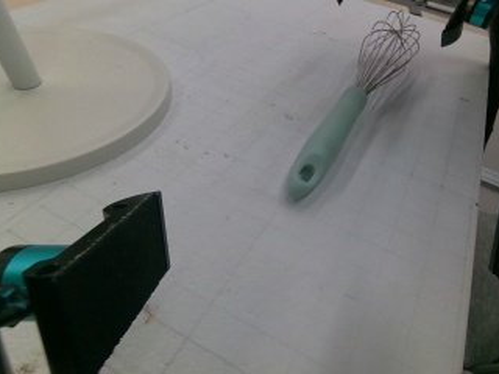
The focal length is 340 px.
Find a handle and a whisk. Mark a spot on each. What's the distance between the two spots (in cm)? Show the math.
Handle: at (325, 142), depth ≈ 23.7 cm
Whisk: at (390, 45), depth ≈ 43.7 cm
Difference across the image ≈ 18.4 cm
Depth difference = 43.7 - 23.7 = 20.0 cm
Distance = √(difference across the image² + depth difference²) = √(18.4² + 20.0²) = 27.2 cm
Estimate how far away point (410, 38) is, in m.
0.468
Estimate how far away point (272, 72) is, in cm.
34.5
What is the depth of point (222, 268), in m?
0.184
